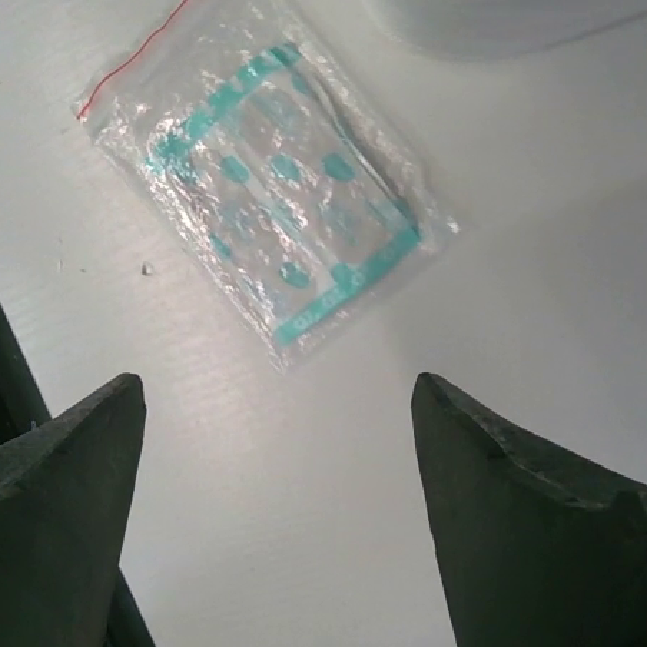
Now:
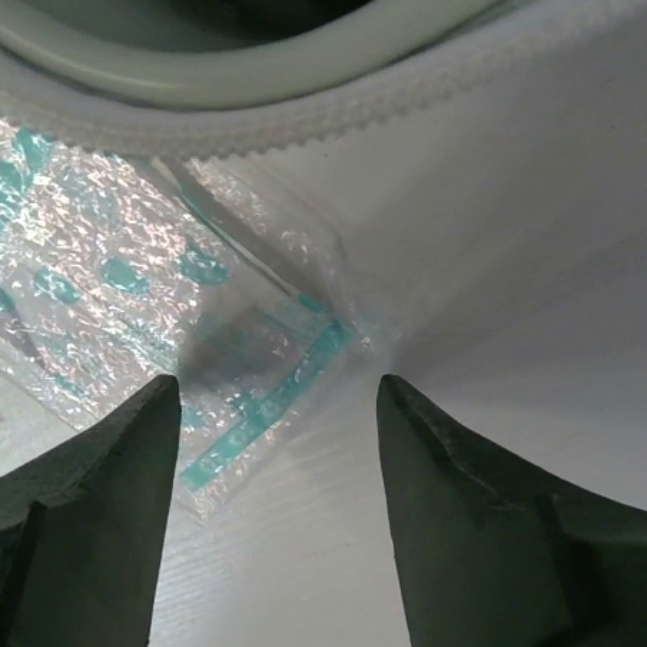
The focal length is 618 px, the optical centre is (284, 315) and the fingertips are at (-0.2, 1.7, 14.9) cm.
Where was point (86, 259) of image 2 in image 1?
[263, 152]
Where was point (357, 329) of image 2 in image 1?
[429, 230]
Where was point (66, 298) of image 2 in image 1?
[240, 178]
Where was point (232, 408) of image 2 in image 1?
[331, 275]
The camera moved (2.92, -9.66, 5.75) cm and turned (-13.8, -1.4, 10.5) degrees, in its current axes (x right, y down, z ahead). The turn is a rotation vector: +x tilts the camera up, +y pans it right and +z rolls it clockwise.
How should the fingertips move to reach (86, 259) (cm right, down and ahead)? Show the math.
Match in image 1: (263, 152)
Lens distortion: small
Corrected for the turn = (263, 152) rotated by (13.8, 1.4, -10.5) degrees = (230, -14)
Parallax in y = -14 - 259 = -273 px
Pixels from centre = -14 - 315 = -329 px
Depth = (focal length * move down - pixels from centre * move ahead) / parallax = (618 * (-9.66) - (-329) * 5.75) / (-273) = (-5969.88 - (-1891.75)) / (-273) = -4078.13 / (-273) = 14.9 cm
Right of the camera = (x - centre x) * depth / focal length = (86 - 284) * 14.9 / 618 = -4.8 cm
Down from the camera = (y - centre y) * depth / focal length = (259 - 315) * 14.9 / 618 = -1.4 cm
From the fingertips = (right, down, depth) - fingertips = (-4.8, -1.4, 14.9) - (-0.2, 1.7, 14.9) = (-4.6, -3.1, 0.0) cm
Between the fingers? no
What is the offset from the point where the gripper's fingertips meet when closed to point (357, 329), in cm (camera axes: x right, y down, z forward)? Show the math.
Match in image 1: (429, 230)
Lens distortion: small
Corrected for the turn = (429, 230) rotated by (13.8, 1.4, -10.5) degrees = (422, 40)
Parallax in y = 40 - 329 = -289 px
Pixels from centre = 40 - 315 = -275 px
Depth = (focal length * move down - pixels from centre * move ahead) / parallax = (618 * (-9.66) - (-275) * 5.75) / (-289) = (-5969.88 - (-1581.25)) / (-289) = -4388.63 / (-289) = 15.2 cm
Right of the camera = (x - centre x) * depth / focal length = (357 - 284) * 15.2 / 618 = 1.8 cm
Down from the camera = (y - centre y) * depth / focal length = (329 - 315) * 15.2 / 618 = 0.3 cm
From the fingertips = (right, down, depth) - fingertips = (1.8, 0.3, 15.2) - (-0.2, 1.7, 14.9) = (2.0, -1.4, 0.3) cm
Between the fingers? maybe
